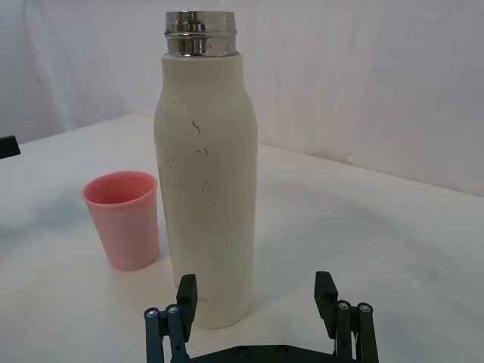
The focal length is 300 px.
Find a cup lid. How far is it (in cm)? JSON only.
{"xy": [122, 218], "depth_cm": 26.2}
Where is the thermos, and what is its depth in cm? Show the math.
Location: (205, 182)
Opposite edges: (158, 170), (256, 170)
Size in pixels = 256 − 158 = 98 px
Actual size ≈ 6.4 cm
Depth = focal length × actual size / size in pixels = 300 × 6.4 / 98 = 19.6 cm
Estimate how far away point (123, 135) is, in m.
0.660
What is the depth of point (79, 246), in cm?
33.1
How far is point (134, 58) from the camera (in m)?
0.703
